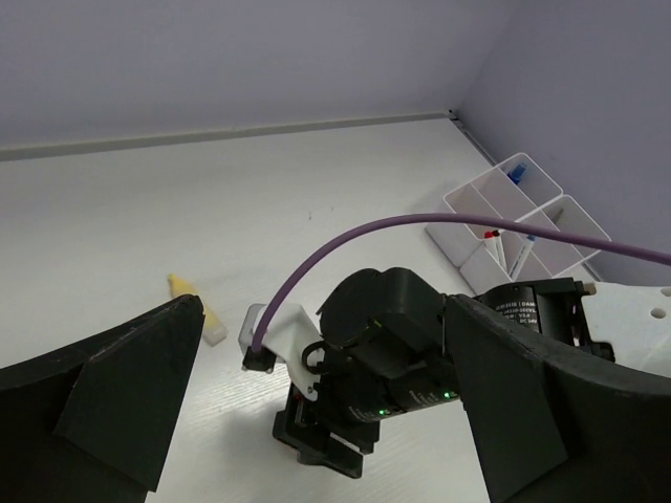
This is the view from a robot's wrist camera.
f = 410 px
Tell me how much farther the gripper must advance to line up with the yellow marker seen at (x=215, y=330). 14.5 centimeters.
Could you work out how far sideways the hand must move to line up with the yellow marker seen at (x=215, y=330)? 13.2 centimeters to the left.
